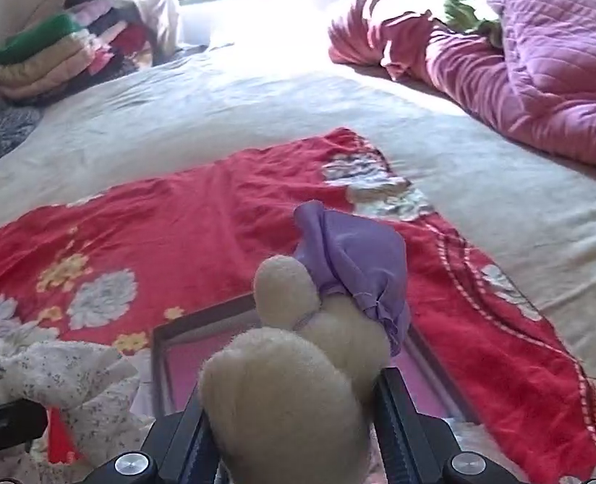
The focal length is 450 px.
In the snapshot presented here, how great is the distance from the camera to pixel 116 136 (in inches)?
42.16

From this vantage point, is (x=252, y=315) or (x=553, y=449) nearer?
(x=553, y=449)

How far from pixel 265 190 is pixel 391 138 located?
25.9cm

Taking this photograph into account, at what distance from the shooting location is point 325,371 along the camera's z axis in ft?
0.335

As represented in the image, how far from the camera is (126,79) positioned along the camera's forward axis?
1650mm

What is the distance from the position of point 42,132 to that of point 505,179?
1415 millimetres

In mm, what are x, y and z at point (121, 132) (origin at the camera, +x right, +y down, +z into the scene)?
(-462, -292, 1088)

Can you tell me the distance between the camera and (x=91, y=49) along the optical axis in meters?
1.732

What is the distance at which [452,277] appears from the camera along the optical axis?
428mm

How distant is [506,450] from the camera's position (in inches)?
11.02

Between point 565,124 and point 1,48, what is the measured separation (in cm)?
217.7

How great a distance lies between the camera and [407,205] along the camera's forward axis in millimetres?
563

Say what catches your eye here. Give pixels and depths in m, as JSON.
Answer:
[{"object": "floral cloth", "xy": [69, 383], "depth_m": 0.172}, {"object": "purple cloth cap", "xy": [351, 253], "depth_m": 0.133}, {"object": "cream plush toy", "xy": [293, 405], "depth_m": 0.097}]

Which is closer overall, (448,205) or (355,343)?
(355,343)

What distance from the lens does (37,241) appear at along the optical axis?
666mm

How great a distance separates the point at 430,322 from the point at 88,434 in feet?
1.033

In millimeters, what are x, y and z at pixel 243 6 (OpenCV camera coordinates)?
(-364, -1563, 2653)

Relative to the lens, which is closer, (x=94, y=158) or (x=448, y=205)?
(x=448, y=205)
